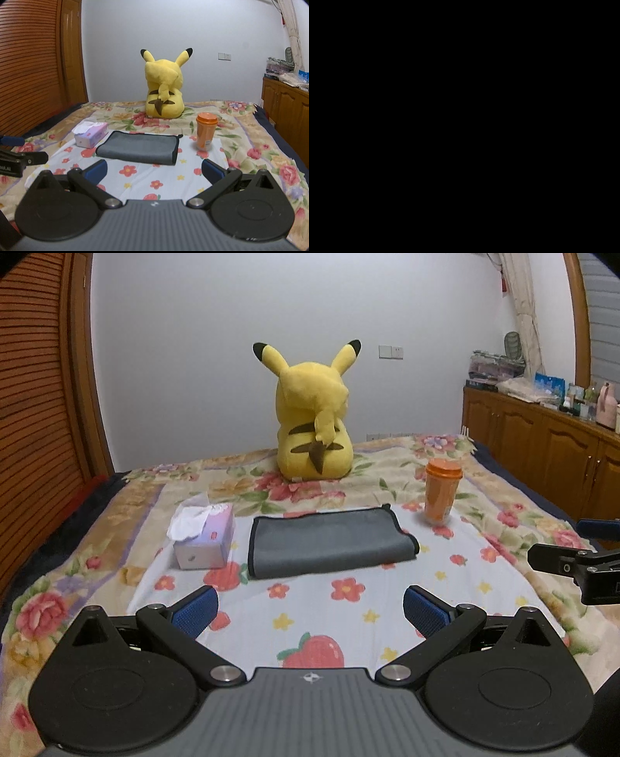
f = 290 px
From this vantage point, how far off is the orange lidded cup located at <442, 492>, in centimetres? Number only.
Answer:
55
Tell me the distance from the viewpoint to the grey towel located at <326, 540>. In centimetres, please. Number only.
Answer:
53
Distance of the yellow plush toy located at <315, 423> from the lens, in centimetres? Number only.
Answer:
77
